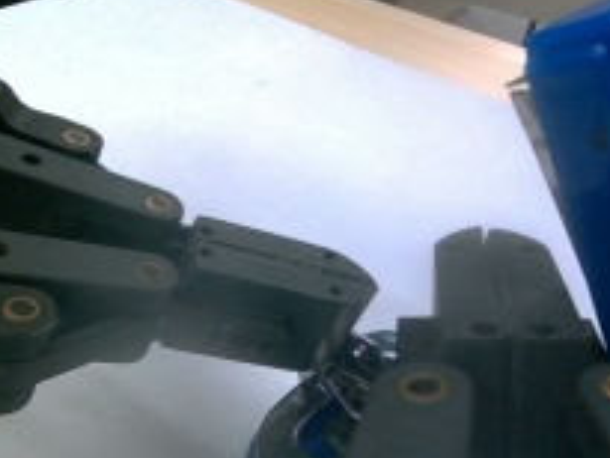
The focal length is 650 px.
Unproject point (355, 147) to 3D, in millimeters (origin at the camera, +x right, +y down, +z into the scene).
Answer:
(22, -34, 271)

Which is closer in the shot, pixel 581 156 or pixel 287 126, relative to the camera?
pixel 581 156

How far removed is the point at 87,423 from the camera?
0.593 feet

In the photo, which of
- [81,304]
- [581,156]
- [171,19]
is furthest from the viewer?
[171,19]

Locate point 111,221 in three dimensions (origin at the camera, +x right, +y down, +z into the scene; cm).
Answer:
(-3.7, -0.1, 13.6)

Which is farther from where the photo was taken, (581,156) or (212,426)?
(212,426)

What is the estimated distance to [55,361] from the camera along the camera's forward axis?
11.2 cm

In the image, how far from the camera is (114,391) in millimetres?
188

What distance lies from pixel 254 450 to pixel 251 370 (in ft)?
0.12

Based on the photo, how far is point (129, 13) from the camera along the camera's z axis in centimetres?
39.5

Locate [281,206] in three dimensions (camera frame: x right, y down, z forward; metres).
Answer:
(-0.007, -0.008, 0.244)

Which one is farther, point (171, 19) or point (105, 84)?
point (171, 19)

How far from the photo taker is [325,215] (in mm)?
237

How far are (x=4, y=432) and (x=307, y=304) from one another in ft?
0.32

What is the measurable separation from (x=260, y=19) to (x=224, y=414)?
0.26 metres

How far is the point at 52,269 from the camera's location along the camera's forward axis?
113 millimetres

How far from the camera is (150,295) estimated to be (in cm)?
11.9

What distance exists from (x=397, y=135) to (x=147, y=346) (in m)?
0.17

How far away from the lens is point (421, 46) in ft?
1.26

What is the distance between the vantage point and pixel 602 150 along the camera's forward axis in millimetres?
68

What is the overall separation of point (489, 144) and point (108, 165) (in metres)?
0.15

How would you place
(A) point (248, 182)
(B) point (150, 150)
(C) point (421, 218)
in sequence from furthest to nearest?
(B) point (150, 150), (A) point (248, 182), (C) point (421, 218)

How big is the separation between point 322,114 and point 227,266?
6.88 inches
